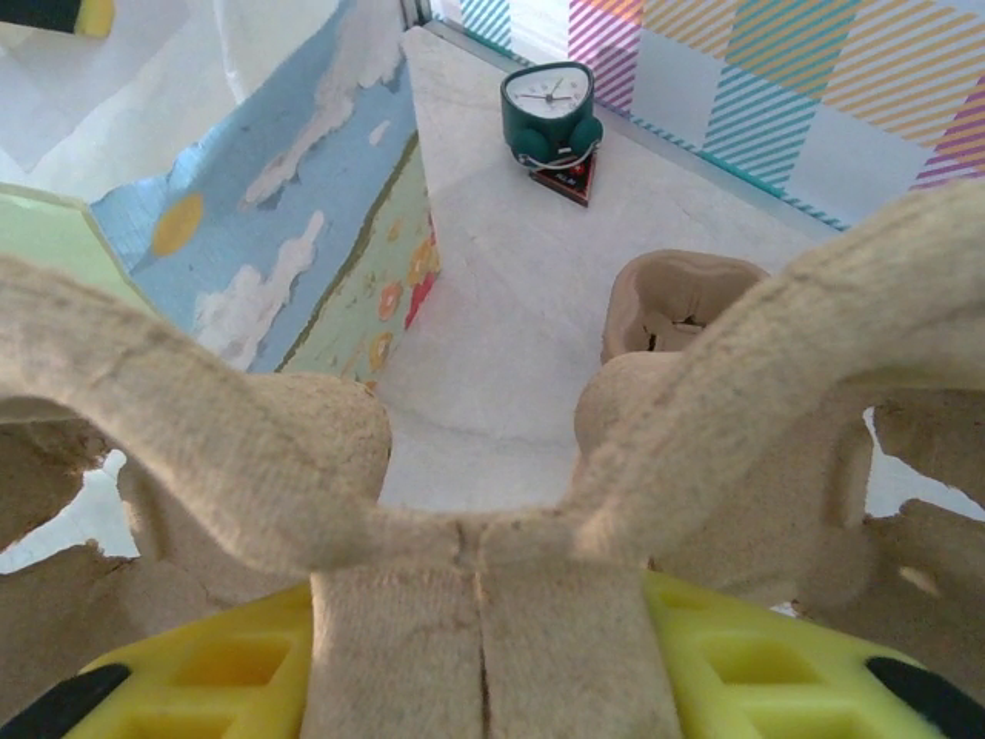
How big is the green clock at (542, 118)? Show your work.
True size: about 8.1 cm
Endpoints: (503, 125), (591, 110)
Size in pixels = sqrt((591 - 503)^2 + (125 - 110)^2) = 89 px
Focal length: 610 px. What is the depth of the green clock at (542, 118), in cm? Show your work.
Distance = focal length * true size / size in pixels = 610 * 8.1 / 89 = 55.5 cm
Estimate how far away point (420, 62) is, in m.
0.687
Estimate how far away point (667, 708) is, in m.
0.056
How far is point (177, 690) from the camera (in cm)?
6.0
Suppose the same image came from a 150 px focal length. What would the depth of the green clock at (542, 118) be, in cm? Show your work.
Distance = focal length * true size / size in pixels = 150 * 8.1 / 89 = 13.7 cm
